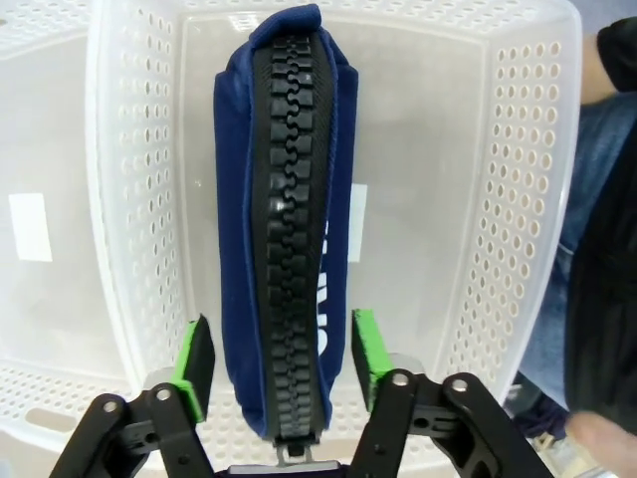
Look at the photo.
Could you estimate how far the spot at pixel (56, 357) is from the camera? 277 millimetres
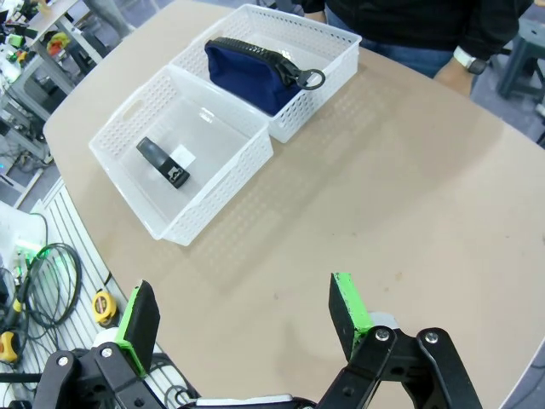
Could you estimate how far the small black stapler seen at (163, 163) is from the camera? 479 millimetres
